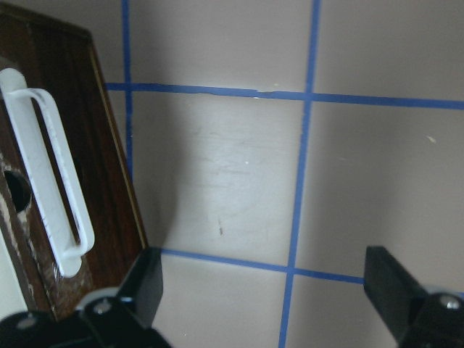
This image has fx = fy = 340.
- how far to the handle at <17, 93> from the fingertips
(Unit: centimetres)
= 27
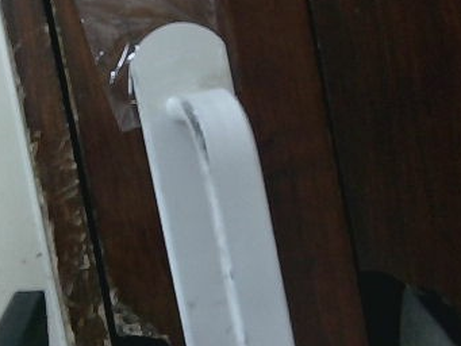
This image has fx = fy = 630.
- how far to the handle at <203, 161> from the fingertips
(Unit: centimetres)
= 3
